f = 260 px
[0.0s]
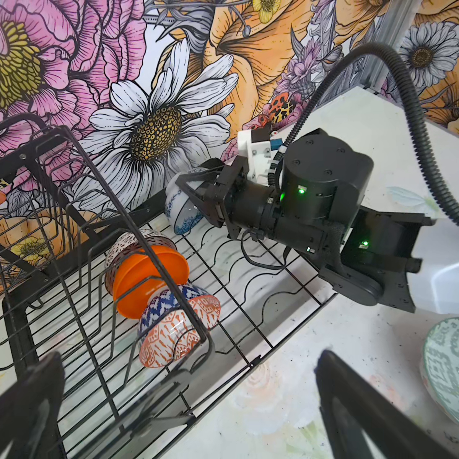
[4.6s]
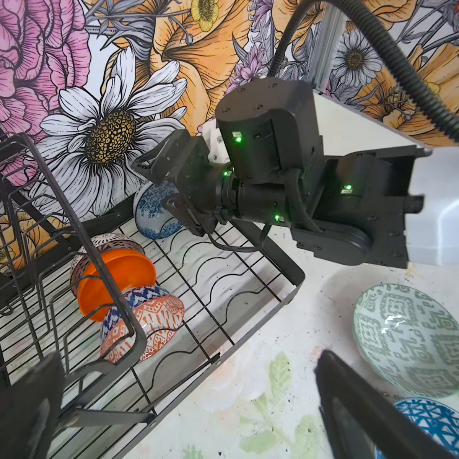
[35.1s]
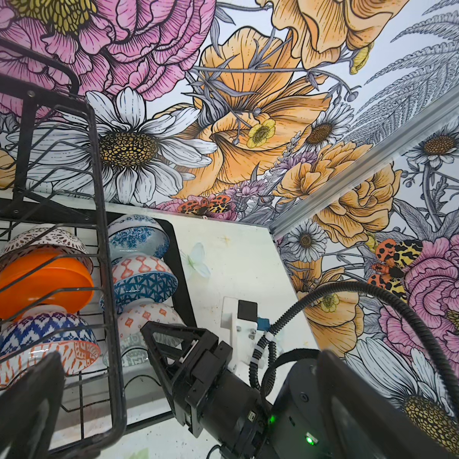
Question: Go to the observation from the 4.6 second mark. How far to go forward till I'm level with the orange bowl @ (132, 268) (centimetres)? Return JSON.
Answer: {"answer_cm": 24.6}

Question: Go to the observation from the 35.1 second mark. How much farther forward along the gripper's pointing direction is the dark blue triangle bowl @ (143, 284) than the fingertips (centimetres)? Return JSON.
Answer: {"answer_cm": 22.8}

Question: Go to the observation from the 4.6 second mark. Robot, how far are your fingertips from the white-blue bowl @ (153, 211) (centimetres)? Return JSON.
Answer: {"answer_cm": 34.1}

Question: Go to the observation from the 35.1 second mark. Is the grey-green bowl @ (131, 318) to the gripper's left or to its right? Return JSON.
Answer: {"answer": "left"}

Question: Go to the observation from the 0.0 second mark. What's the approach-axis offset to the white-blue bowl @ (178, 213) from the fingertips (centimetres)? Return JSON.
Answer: {"answer_cm": 28.4}

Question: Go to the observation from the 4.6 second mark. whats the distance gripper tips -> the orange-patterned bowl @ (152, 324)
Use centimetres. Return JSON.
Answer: {"answer_cm": 24.8}

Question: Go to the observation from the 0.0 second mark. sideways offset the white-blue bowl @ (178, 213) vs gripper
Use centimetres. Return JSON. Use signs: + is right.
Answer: {"right_cm": -1.5}

